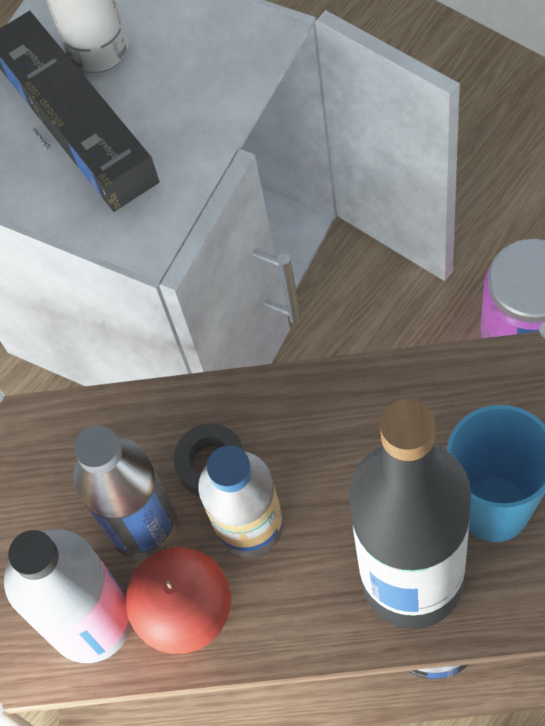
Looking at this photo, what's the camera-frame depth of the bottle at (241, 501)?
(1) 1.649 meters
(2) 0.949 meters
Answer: (2)
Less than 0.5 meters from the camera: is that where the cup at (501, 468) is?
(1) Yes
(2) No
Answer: (2)
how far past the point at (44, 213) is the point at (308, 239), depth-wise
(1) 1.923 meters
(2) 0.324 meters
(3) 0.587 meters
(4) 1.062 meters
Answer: (2)
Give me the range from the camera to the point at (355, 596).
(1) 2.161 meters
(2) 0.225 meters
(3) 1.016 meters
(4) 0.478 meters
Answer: (3)
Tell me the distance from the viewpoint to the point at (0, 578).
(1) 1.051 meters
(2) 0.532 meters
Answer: (1)
